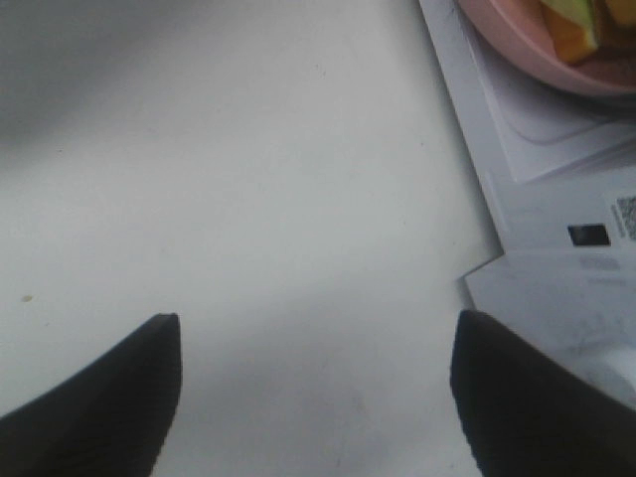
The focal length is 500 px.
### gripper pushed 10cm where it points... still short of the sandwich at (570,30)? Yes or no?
yes

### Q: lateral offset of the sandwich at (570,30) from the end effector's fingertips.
right 5.8in

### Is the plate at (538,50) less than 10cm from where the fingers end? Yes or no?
no

